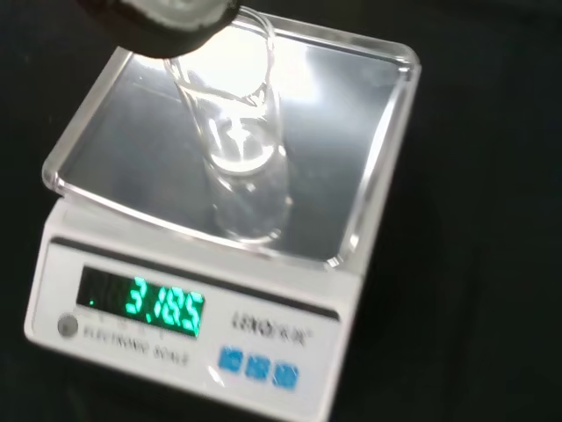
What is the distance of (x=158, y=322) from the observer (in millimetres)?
309

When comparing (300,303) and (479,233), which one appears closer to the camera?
(300,303)

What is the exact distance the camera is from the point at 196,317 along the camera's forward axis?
0.304 metres

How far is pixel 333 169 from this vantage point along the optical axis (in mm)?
311

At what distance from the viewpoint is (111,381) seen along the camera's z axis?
0.329 meters

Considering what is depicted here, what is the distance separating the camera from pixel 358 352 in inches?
13.15

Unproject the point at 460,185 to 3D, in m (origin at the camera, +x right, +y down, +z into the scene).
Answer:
(0.125, -0.019, 0.381)

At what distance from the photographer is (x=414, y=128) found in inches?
15.87

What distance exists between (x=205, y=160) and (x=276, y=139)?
4.4 centimetres

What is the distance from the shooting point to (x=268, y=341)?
11.67 inches

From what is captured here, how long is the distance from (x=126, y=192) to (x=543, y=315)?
0.870 ft

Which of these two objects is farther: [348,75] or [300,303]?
[348,75]

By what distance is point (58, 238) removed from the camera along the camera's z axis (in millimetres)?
316

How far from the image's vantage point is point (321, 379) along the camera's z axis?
0.291 meters

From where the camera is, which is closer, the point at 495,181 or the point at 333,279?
the point at 333,279

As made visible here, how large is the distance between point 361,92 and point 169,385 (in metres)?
0.213

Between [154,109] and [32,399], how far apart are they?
190 millimetres

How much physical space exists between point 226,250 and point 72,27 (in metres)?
0.285

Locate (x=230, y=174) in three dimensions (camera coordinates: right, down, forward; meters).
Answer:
(-0.031, -0.022, 0.311)

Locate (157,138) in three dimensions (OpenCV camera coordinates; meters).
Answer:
(-0.075, -0.044, 0.320)

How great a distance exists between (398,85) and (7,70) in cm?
31.6
